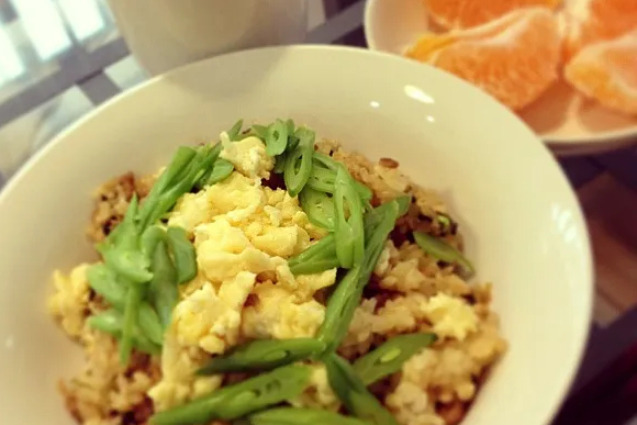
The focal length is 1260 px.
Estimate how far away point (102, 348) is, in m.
0.383
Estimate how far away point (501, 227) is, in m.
0.385
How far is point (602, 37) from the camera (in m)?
0.460
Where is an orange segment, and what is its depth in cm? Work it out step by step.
Location: (500, 55)
Edges: (405, 54), (560, 55)
Span in pixels = √((560 − 405)² + (55 − 54)²) = 155 px
Actual span ≈ 5.5 cm
Distance = focal length × actual span / span in pixels = 1260 × 5.5 / 155 = 44.7 cm
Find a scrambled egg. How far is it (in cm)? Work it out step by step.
Location: (237, 271)
Edges: (193, 396), (261, 142)
Span in pixels = √((261 − 193)² + (396 − 142)²) = 263 px
Actual span ≈ 7.8 cm
Distance = focal length × actual span / span in pixels = 1260 × 7.8 / 263 = 37.4 cm
